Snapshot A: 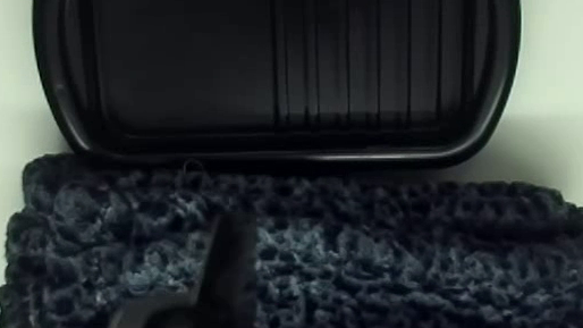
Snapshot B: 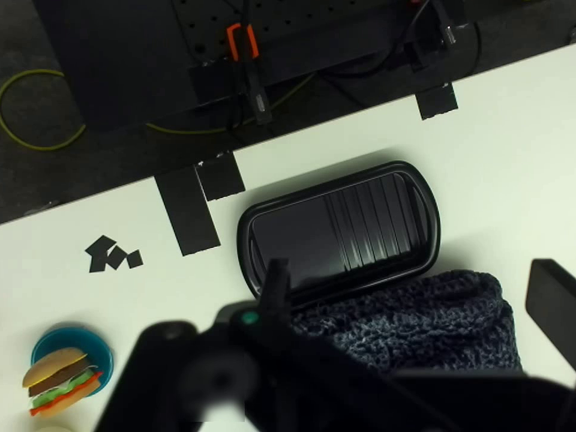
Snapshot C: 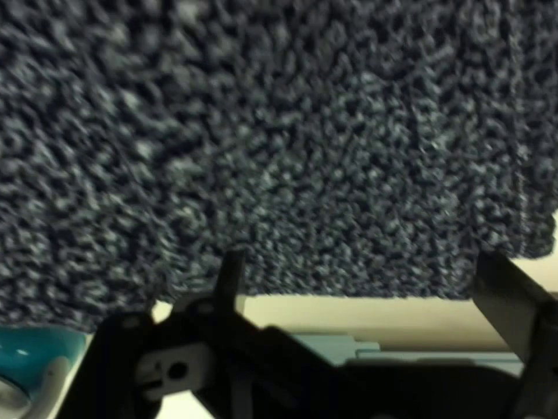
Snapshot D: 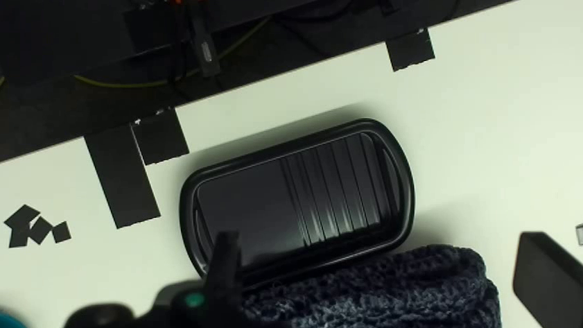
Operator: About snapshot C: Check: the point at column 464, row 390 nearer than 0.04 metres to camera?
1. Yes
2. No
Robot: 2
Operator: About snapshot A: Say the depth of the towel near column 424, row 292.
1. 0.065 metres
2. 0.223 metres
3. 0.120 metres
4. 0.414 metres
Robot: 4
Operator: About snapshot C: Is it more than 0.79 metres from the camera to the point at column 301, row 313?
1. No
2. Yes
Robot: 1
